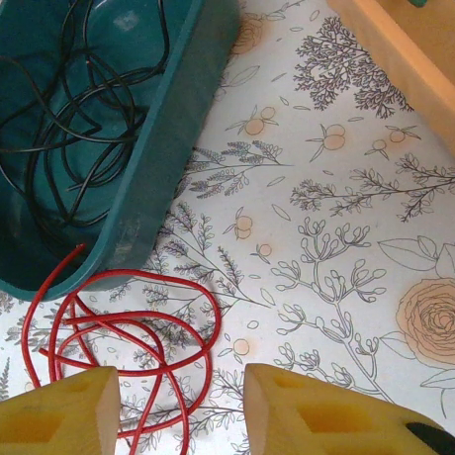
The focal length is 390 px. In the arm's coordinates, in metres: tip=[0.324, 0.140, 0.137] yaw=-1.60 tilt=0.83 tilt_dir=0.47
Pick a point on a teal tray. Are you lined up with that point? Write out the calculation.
Teal tray: at (154, 148)
Where the gripper would land if it went straight down: (289, 361)
Gap right in the image: about -0.045 m
Gap up in the image: about 0.105 m
Image right, in the arm's axes = (cos(yaw), sin(yaw)) = (cos(-1.60), sin(-1.60)) = (-0.029, -1.000)
Image up, in the arm's axes = (-sin(yaw), cos(yaw)) = (1.000, -0.029)
Move = gap right * image right + gap up * image up = -0.045 * (-0.029, -1.000) + 0.105 * (1.000, -0.029) = (0.106, 0.042) m
Goal = tip + move = (0.324, 0.140) + (0.106, 0.042) = (0.430, 0.182) m
Length of the move = sqrt(0.106^2 + 0.042^2) = 0.114 m
Lined up (within 0.02 m)? 0.114 >= 0.02, so no
